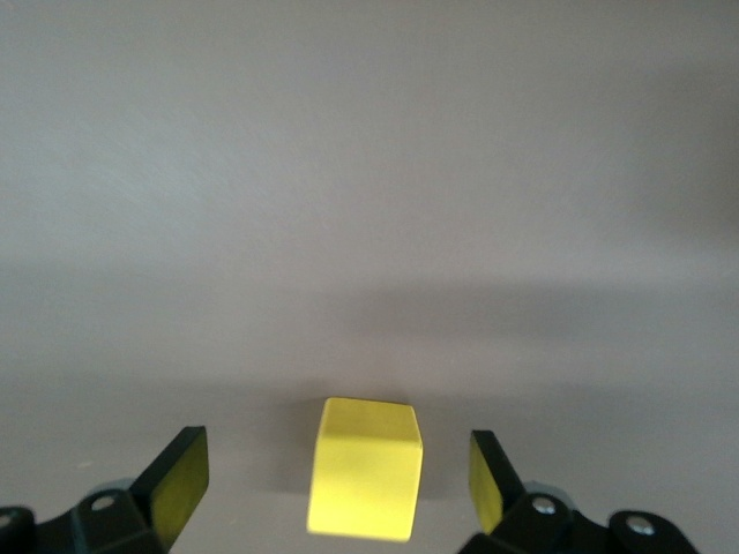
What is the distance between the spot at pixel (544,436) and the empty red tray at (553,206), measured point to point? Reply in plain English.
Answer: No empty red tray in view, so I can't say.
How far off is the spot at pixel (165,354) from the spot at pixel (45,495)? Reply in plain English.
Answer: The distance is about 110 mm.
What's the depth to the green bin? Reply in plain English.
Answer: I'd need a view that shows the green bin, and this one doesn't.
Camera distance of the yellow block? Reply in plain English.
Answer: It's 210 mm away.
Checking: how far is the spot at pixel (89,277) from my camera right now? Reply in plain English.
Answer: Looks like 243 mm.
